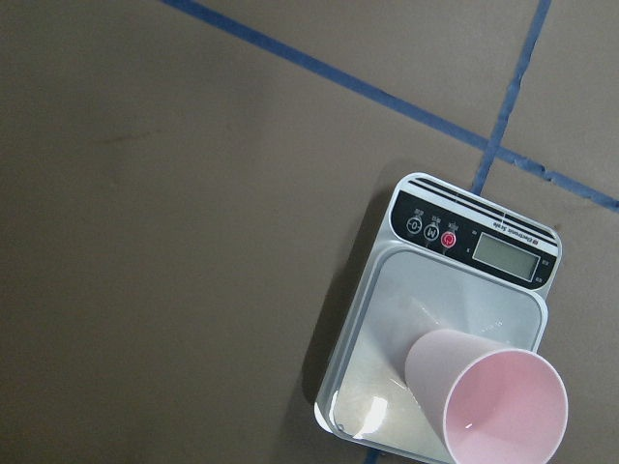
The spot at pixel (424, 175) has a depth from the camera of 336 millimeters.
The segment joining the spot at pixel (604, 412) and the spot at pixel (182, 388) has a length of 364 millimeters.
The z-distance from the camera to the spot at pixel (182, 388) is 339 millimeters.
